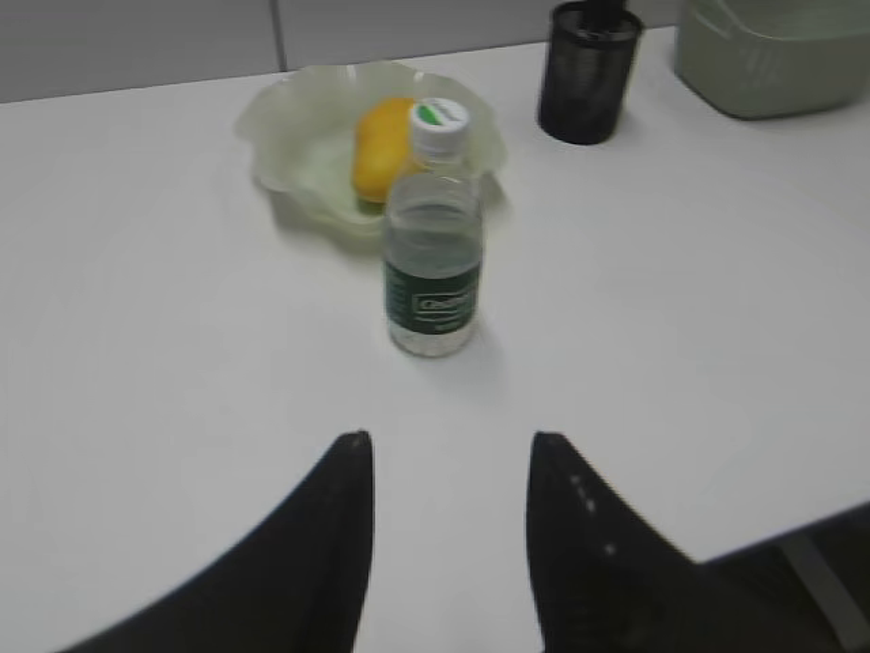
The gripper's remaining advance to be level with the bottle seen at column 431, row 238 is 10.3 in.
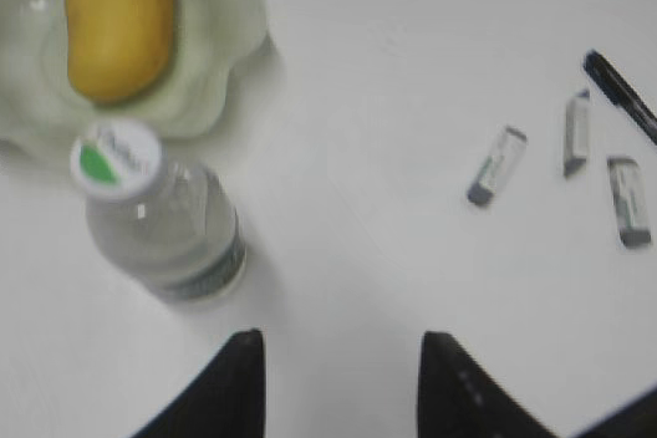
The gripper's remaining advance to be level with the bottle is 5.0 in.
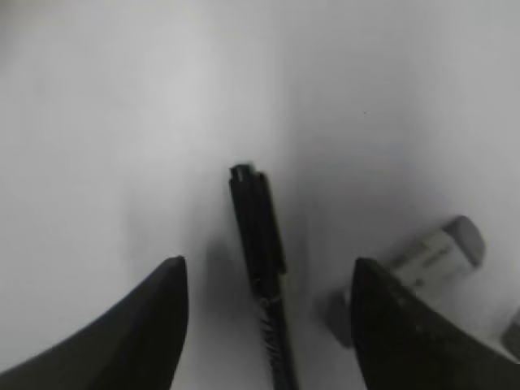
The gripper's remaining advance to be level with the pen is 1.1 in.
